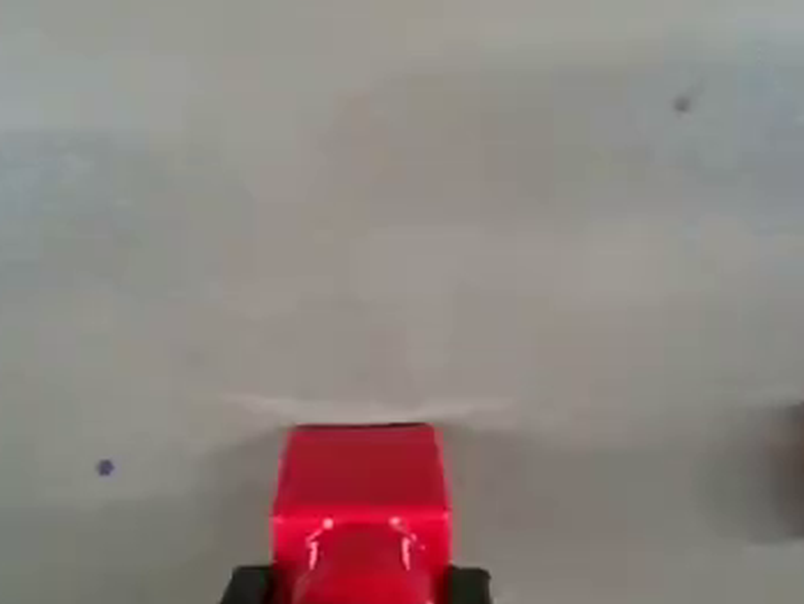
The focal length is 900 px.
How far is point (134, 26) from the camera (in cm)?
16.6
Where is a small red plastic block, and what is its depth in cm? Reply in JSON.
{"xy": [359, 533], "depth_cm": 14.6}
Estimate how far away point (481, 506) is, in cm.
18.6
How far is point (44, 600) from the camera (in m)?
0.19
